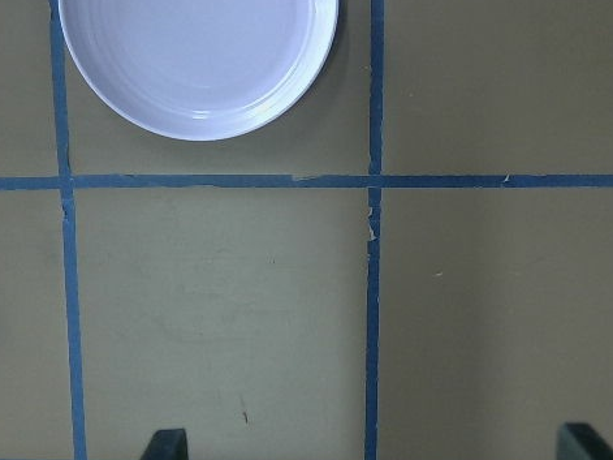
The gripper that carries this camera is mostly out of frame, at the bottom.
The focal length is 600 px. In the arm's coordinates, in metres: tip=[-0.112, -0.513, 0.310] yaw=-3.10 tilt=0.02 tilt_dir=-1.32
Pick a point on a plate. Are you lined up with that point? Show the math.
Plate: at (201, 12)
Going straight down, the gripper lands at: (341, 258)
Offset right in the image ≈ -0.101 m
Offset up in the image ≈ 0.190 m
Image right, in the arm's axes = (cos(yaw), sin(yaw)) = (cos(-3.10), sin(-3.10)) = (-0.999, -0.042)
Image up, in the arm's axes = (-sin(yaw), cos(yaw)) = (0.042, -0.999)
Move = offset right × image right + offset up × image up = -0.101 × (-0.999, -0.042) + 0.190 × (0.042, -0.999) = (0.109, -0.186) m
Goal = tip + move = (-0.112, -0.513) + (0.109, -0.186) = (-0.003, -0.699) m
Length of the move = √(0.109² + (-0.186)²) = 0.216 m
Lined up (within 0.02 m)? 0.216 ≥ 0.02, so no
